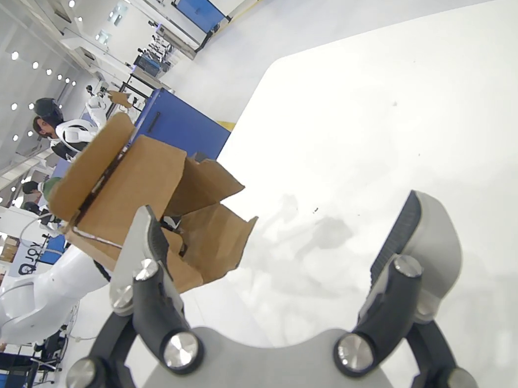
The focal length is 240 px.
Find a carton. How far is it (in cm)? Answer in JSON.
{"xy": [99, 196], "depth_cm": 14.8}
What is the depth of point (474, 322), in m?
0.20
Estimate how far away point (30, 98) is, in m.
4.68
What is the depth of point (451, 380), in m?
0.06
